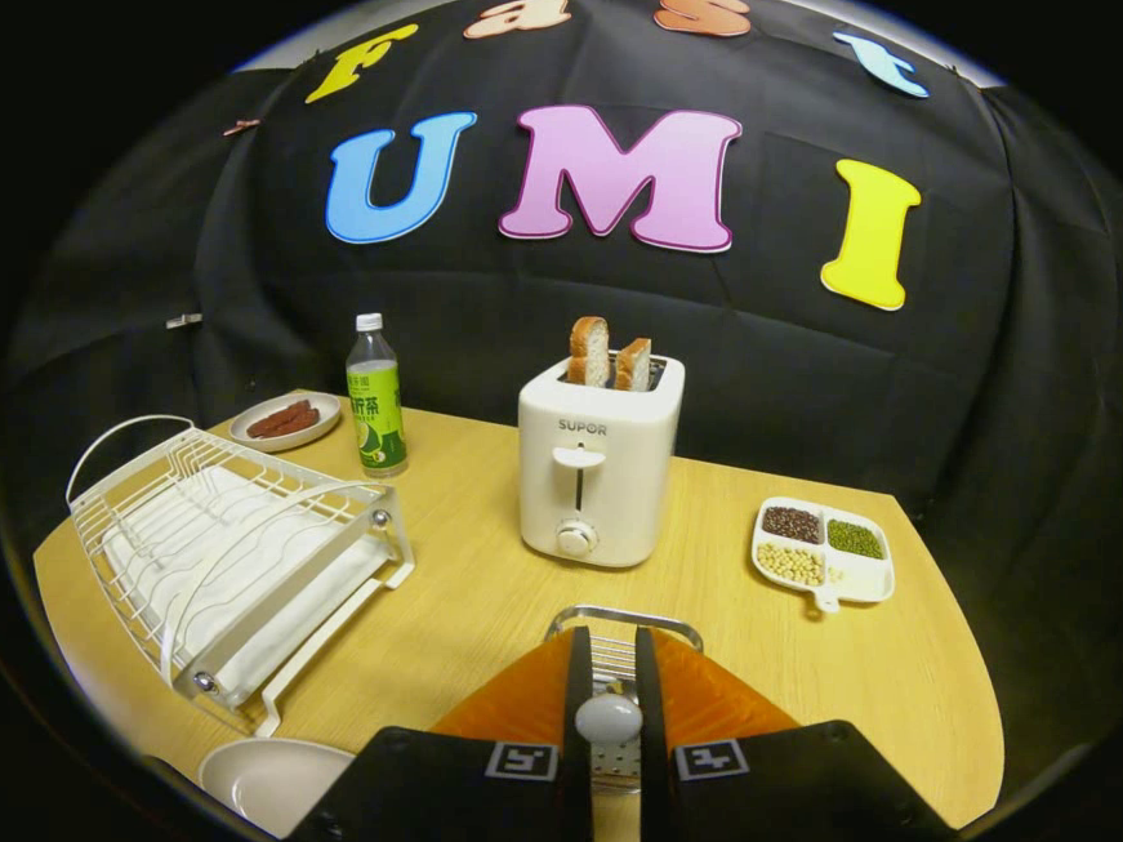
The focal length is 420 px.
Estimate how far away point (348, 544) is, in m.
0.251
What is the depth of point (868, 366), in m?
0.603
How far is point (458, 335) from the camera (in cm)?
62.5
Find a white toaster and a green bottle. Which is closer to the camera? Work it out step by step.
White toaster: pixel (597, 431), depth ≈ 30.1 cm
Green bottle: pixel (374, 364), depth ≈ 38.9 cm
Compare the depths: 30.1 < 38.9
Answer: white toaster
